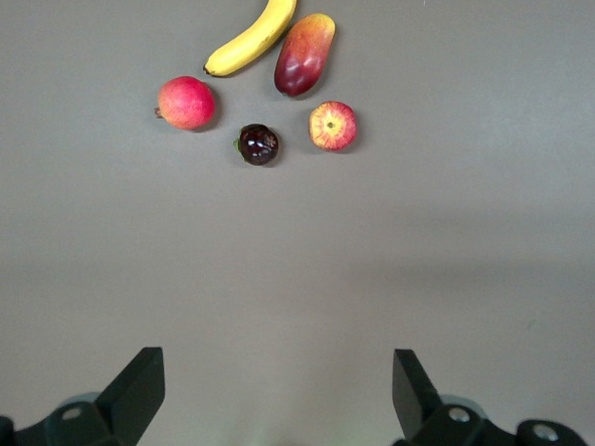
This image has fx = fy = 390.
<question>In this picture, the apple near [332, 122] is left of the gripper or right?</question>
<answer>right</answer>
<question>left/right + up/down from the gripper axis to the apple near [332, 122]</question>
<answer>right by 5.0 cm and up by 16.7 cm</answer>
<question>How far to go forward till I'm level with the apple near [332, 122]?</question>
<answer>39.1 cm</answer>
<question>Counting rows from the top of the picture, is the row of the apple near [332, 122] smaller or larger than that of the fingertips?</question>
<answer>smaller</answer>
